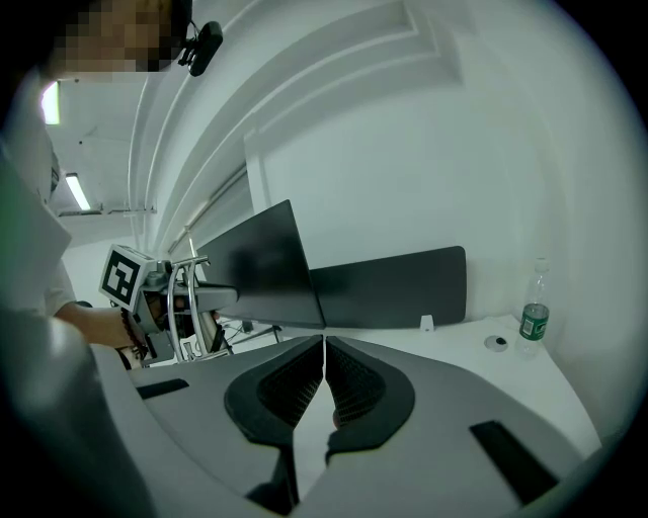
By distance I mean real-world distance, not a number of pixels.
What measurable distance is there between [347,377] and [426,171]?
531mm

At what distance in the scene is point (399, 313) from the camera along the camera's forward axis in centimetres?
43.7

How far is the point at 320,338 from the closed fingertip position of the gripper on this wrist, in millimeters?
9

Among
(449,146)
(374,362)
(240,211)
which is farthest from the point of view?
(240,211)

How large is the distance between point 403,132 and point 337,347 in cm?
59.2

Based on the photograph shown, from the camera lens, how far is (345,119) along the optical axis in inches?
17.42

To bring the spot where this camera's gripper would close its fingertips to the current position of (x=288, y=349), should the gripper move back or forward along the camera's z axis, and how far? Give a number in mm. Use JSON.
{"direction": "back", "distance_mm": 24}

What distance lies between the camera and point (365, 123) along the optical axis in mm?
419

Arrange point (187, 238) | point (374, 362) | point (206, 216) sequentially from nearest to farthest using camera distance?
point (374, 362) → point (206, 216) → point (187, 238)

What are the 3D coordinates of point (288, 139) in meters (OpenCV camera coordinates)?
(-0.161, -0.517, 0.557)

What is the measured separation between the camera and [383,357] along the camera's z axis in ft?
0.231

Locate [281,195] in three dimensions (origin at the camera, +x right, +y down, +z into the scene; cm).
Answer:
(-18.6, -26.9, 62.1)

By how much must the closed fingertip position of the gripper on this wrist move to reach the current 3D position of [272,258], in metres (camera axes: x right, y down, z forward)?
(-0.140, -0.052, 0.312)

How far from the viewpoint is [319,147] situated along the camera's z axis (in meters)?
0.507

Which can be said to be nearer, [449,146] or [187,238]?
[449,146]

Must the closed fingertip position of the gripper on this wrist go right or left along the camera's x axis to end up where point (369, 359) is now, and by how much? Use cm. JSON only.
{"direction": "right", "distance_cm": 3.0}

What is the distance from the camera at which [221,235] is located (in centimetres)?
49.4

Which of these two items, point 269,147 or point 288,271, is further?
point 269,147

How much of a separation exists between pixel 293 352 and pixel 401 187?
1.646 ft

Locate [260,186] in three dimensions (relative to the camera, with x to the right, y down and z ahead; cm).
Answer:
(-29.9, -33.2, 64.3)

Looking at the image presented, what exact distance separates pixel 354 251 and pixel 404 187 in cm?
26.1

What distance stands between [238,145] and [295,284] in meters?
0.920

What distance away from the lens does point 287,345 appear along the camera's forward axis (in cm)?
8.8

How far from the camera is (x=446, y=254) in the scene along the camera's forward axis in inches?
13.75

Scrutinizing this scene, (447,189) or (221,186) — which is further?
(221,186)

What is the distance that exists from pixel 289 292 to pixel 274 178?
1.674ft

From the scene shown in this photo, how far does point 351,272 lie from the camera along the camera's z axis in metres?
0.479
